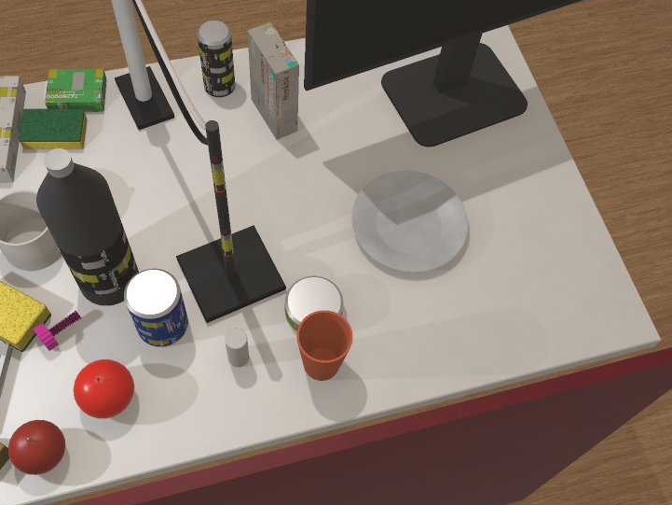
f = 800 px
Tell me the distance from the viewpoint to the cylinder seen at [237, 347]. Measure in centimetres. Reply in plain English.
The camera is 108 cm from the cylinder seen at [237, 347].
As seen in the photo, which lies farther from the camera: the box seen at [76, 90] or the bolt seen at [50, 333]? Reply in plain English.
The box, by depth.
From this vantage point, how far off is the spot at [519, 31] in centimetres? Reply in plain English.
Close to 272 cm.
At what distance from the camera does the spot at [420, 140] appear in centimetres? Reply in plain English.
Maybe 134 cm.
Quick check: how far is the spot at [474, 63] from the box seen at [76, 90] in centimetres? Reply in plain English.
Approximately 68 cm.
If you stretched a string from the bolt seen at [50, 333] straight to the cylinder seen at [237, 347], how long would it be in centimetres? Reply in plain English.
26 cm or so.
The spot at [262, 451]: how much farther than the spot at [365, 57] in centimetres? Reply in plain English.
81 cm behind.
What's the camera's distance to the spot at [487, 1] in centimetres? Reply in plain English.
The camera is 121 cm from the spot at [487, 1].
